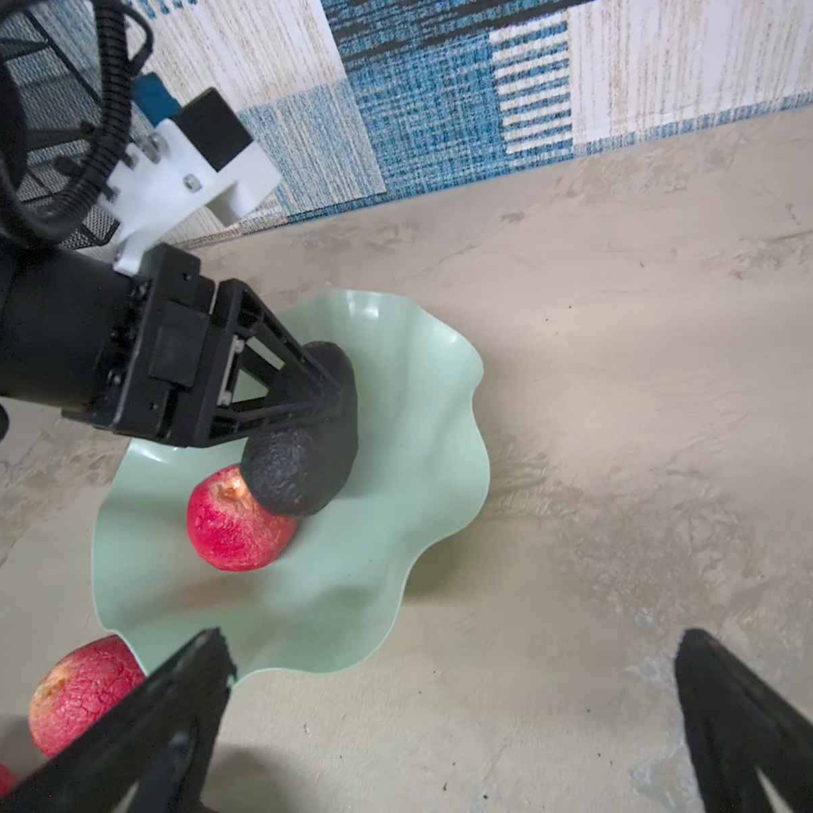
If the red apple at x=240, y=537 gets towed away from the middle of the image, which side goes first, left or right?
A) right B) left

B

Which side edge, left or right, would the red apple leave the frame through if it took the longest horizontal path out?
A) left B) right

B

